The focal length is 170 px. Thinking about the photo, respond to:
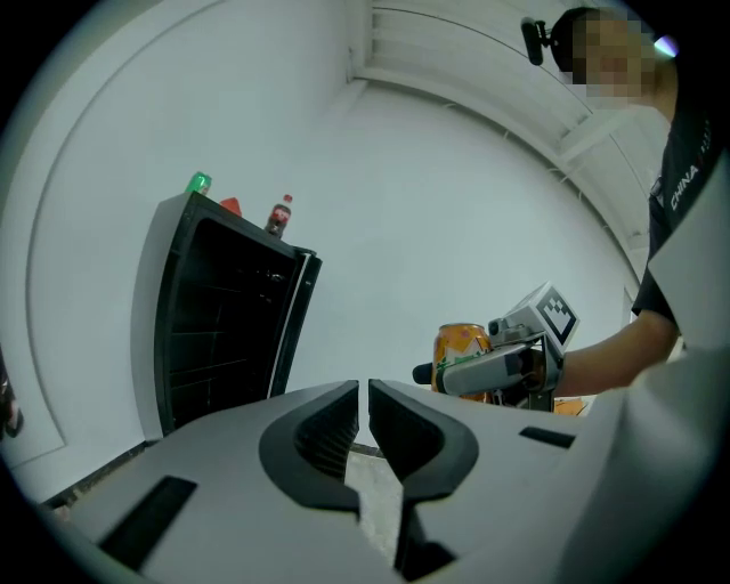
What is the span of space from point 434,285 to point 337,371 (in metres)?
0.71

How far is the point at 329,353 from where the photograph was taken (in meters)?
0.89

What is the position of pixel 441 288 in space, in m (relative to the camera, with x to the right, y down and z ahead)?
(0.420, -0.021, 0.899)

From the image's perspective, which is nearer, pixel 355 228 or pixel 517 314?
pixel 517 314

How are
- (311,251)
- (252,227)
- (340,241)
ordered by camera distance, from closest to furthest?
(252,227), (311,251), (340,241)

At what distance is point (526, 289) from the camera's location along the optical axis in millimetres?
908

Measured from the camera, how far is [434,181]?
0.91 meters

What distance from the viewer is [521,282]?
0.91 metres

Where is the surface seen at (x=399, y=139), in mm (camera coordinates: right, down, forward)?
(230, -1022, 921)

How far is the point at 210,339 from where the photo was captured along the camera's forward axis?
542mm

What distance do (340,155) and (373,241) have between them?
607mm

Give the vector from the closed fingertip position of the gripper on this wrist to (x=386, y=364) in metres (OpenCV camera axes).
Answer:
(0.104, 0.342, 0.780)

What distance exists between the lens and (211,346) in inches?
21.71

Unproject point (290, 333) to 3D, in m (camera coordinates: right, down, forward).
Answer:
(-0.254, 0.141, 0.546)

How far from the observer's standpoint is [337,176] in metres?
0.90

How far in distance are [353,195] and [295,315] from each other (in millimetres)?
733

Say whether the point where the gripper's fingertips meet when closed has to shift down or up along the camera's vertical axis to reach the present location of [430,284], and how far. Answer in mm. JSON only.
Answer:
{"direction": "up", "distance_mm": 93}

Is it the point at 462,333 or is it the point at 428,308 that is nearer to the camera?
the point at 462,333

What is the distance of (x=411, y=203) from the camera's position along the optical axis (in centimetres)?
90.6

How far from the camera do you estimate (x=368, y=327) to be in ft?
2.92

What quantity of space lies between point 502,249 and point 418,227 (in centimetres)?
58.3

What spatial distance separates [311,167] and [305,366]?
3.865 feet

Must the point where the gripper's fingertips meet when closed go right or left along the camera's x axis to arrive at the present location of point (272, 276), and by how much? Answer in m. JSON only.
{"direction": "left", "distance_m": 0.308}

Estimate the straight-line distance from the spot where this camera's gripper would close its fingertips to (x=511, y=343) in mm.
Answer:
167

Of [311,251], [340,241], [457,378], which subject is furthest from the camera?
[340,241]

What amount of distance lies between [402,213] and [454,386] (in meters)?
0.94

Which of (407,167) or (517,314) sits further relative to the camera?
(407,167)
